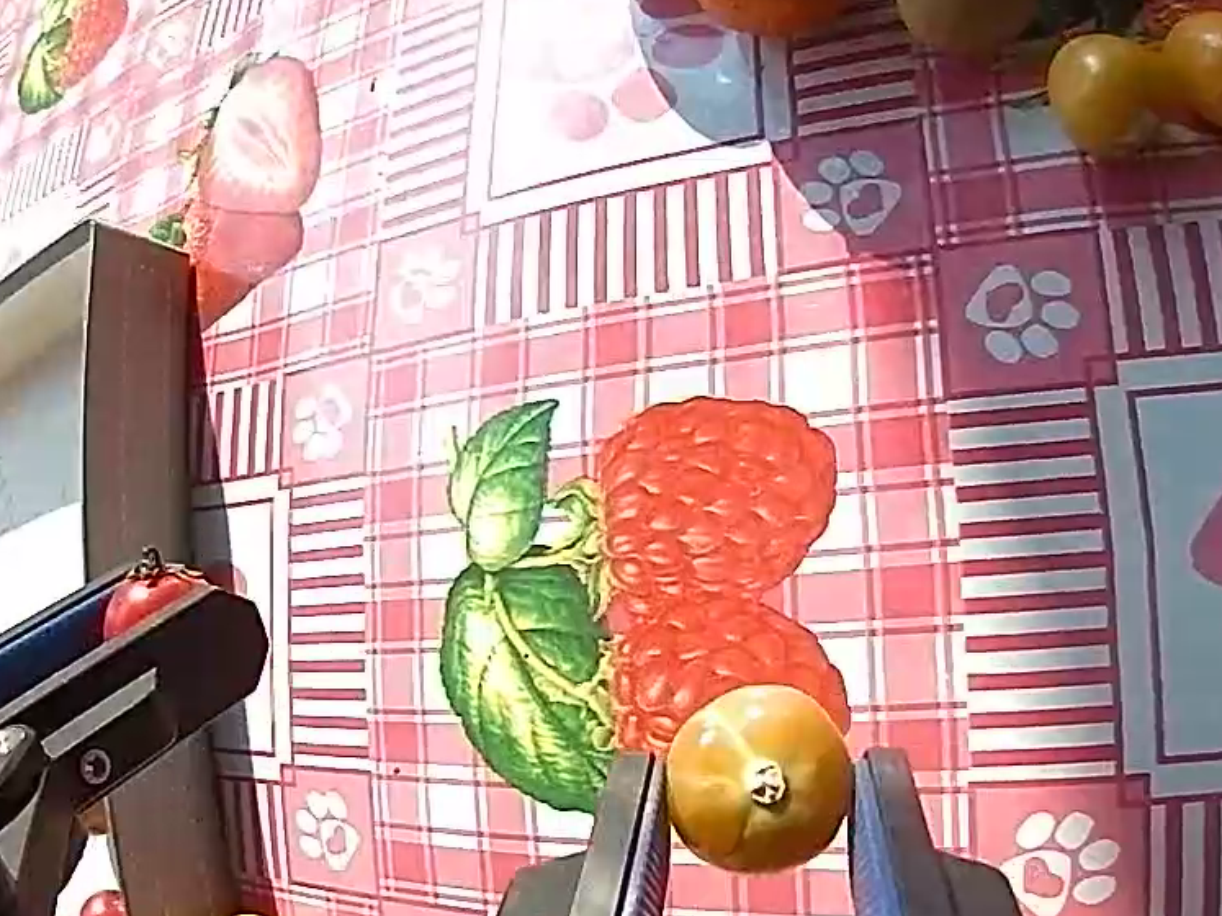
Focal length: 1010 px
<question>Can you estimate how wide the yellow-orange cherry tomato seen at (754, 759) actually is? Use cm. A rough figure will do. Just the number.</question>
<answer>2</answer>
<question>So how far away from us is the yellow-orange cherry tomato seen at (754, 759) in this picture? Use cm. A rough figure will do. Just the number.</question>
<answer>11</answer>
